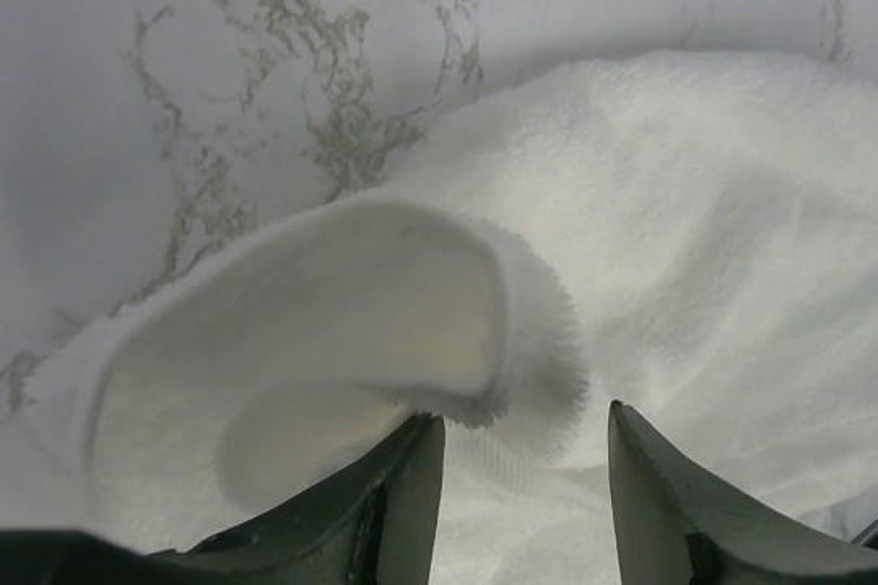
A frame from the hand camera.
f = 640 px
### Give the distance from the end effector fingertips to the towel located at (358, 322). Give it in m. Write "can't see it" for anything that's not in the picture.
0.04 metres

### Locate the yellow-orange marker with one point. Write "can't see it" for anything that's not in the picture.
can't see it

